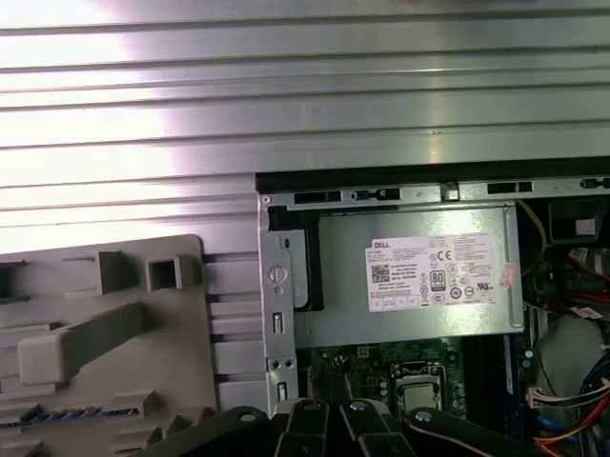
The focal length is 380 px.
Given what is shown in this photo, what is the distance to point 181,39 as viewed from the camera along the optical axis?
0.38 metres

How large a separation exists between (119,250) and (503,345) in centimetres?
37.6

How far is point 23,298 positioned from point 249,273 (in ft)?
0.71

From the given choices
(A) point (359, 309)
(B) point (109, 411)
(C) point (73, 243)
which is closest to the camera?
(A) point (359, 309)

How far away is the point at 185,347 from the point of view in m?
0.36

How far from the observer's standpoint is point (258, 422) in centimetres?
11.0

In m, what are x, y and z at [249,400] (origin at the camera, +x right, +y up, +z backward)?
(-0.054, -0.165, -0.371)

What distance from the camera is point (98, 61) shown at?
1.237 ft

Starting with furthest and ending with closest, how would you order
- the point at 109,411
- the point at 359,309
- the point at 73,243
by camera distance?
the point at 73,243 > the point at 109,411 > the point at 359,309

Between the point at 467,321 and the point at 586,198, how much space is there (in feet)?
0.34

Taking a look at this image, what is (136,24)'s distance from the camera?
0.38 meters

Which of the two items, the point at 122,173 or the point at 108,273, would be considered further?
the point at 122,173

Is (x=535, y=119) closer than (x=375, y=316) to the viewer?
No

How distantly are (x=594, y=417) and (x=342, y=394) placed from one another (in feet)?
1.00

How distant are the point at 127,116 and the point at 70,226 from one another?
0.12m

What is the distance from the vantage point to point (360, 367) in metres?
0.36

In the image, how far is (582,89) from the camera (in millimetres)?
391

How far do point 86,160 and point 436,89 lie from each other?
0.36 m

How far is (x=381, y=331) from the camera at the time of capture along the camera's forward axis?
0.22 metres

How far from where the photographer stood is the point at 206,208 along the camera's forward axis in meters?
0.38

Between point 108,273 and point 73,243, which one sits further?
point 73,243

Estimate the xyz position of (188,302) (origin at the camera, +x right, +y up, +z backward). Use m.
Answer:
(-0.112, -0.067, -0.367)

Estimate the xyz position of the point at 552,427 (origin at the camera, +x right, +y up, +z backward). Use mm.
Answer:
(224, -175, -336)
